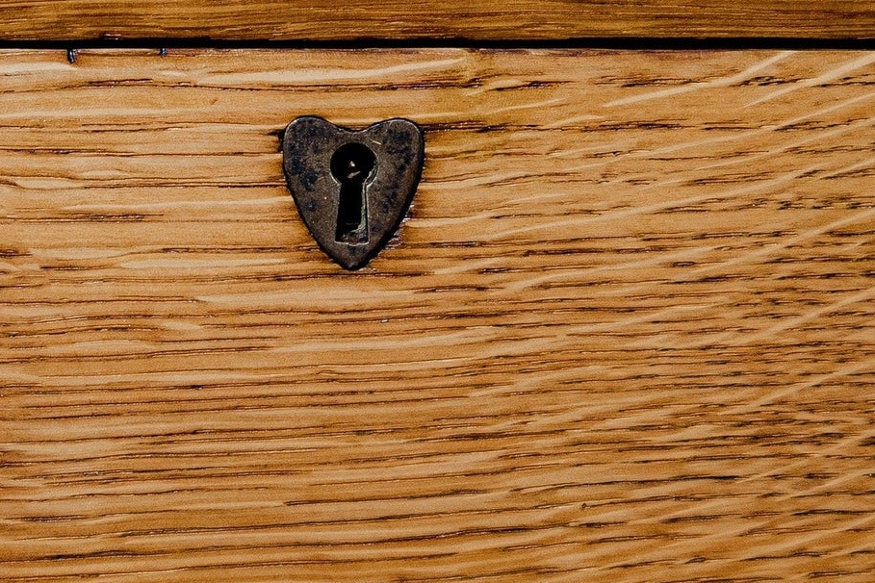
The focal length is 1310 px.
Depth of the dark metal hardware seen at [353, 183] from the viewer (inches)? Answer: 11.1 inches.
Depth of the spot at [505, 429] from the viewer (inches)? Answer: 11.3 inches.
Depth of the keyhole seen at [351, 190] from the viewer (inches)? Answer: 11.1 inches.
